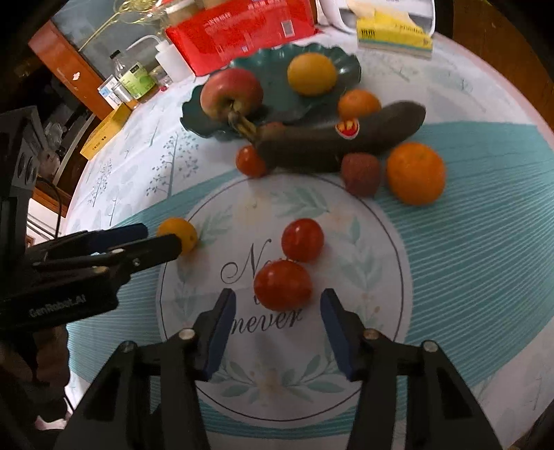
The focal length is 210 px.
Of pixel [295, 233] and pixel [128, 337], the one in front from the camera's view is pixel [295, 233].
Subtracting the depth of pixel [376, 271] from that of pixel [222, 73] gives 4 cm.
distance from pixel [376, 271] to pixel [128, 337] is roughly 23 cm
The camera sees pixel [115, 196] at a depth of 26 cm.
